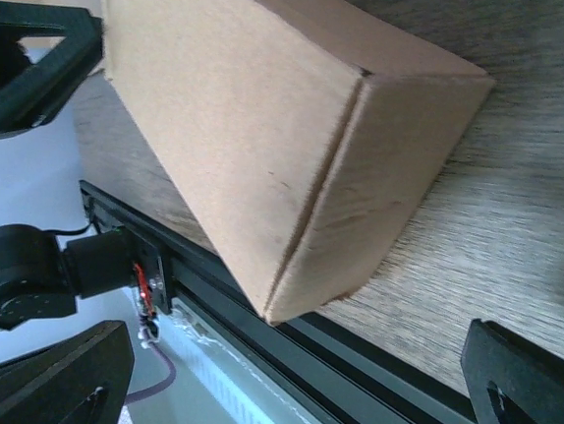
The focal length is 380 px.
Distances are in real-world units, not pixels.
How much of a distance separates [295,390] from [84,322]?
0.60 m

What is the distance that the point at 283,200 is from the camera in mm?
101

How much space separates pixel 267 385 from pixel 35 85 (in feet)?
0.72

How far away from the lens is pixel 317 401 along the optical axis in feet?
0.69

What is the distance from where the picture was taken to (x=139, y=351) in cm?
54.7

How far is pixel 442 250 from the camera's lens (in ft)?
0.43

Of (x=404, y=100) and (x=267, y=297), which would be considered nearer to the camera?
(x=404, y=100)

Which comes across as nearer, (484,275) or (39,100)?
(484,275)

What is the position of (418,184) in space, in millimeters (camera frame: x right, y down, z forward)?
(43, -9, 120)

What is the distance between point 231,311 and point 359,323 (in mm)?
126

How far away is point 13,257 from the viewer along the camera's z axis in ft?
1.12

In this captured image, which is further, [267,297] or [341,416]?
[341,416]

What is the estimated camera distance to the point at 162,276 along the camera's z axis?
1.172ft

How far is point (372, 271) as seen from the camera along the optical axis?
15.5 cm

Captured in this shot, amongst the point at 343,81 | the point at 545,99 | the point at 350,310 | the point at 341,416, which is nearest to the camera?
the point at 343,81

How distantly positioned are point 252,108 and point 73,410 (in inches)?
3.16

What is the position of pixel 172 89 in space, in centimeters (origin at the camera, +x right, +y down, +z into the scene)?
(-4.3, -4.8, 15.0)

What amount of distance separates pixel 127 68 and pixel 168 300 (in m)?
0.23

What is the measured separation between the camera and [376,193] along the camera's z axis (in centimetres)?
10.6

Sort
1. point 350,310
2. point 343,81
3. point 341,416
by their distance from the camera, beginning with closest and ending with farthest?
point 343,81 → point 350,310 → point 341,416

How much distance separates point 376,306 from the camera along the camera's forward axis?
0.16 m

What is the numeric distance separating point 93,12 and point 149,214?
22.0 cm

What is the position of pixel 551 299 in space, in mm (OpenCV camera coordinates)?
(76, 25, 106)
